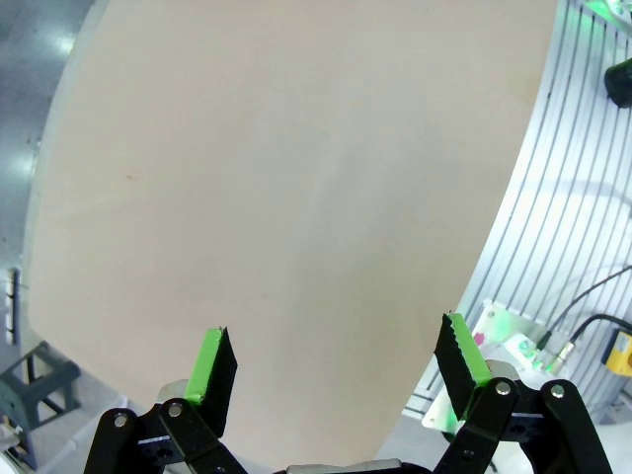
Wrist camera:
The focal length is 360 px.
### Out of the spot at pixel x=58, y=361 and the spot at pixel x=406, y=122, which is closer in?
the spot at pixel x=406, y=122

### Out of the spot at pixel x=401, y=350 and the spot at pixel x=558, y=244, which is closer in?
the spot at pixel x=401, y=350

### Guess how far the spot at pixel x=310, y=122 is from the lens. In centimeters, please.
approximately 38.3 cm

